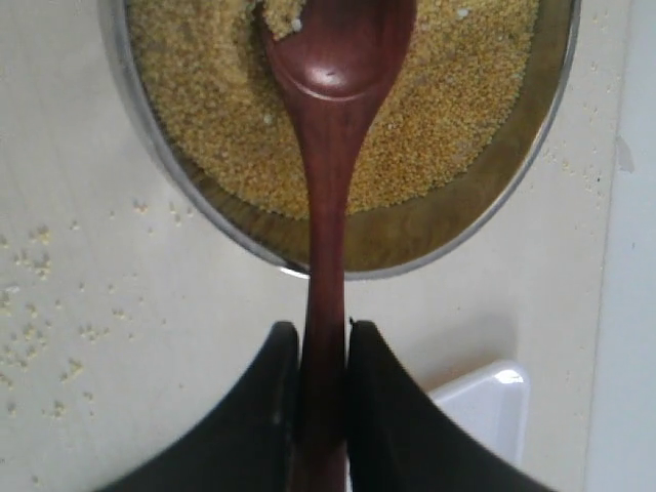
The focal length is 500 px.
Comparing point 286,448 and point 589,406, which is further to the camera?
point 589,406

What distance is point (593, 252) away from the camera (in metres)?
0.33

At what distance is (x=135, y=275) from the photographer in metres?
0.17

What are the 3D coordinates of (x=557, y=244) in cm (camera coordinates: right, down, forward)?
(14.0, 1.2, 30.6)

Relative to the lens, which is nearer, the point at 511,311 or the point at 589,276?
the point at 511,311

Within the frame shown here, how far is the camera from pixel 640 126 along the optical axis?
0.989 ft

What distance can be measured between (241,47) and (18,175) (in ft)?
0.26

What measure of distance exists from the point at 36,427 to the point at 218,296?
0.07m

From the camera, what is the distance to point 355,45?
4.44 inches

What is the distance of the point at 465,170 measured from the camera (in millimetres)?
169

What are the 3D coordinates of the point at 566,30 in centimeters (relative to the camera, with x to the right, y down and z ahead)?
(7.5, -6.0, 15.9)

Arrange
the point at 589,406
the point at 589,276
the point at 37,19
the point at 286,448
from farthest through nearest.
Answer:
the point at 589,406 → the point at 589,276 → the point at 37,19 → the point at 286,448

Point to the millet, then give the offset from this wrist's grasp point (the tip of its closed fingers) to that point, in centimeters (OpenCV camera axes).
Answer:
(206, 123), offset (-2.9, -5.7, 0.5)

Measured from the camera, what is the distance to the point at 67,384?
6.77 inches

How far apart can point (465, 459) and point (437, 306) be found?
0.659 feet

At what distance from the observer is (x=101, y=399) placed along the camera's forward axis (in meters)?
0.18

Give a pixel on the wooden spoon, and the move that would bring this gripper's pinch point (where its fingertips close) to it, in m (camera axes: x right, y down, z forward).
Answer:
(326, 205), offset (0.001, -0.036, -0.012)

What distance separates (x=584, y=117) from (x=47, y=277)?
0.910 ft

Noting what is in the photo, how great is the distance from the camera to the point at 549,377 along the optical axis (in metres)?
0.34
